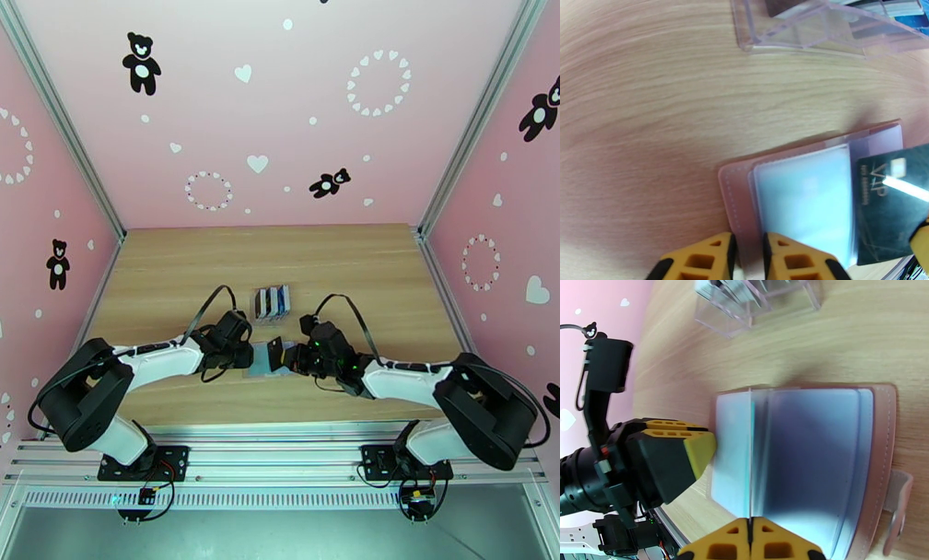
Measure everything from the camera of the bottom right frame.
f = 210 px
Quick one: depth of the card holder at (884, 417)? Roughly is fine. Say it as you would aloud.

Eight centimetres.

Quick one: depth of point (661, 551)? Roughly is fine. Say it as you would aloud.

Thirty-eight centimetres.

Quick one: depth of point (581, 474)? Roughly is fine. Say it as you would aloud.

Thirteen centimetres.

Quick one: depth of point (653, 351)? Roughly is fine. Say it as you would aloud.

Thirty-eight centimetres.

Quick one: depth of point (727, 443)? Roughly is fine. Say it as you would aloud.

Seventeen centimetres.

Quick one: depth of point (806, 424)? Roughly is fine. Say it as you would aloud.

Twelve centimetres.

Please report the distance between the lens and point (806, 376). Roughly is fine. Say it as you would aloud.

Twelve centimetres.

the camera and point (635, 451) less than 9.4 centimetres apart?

No.

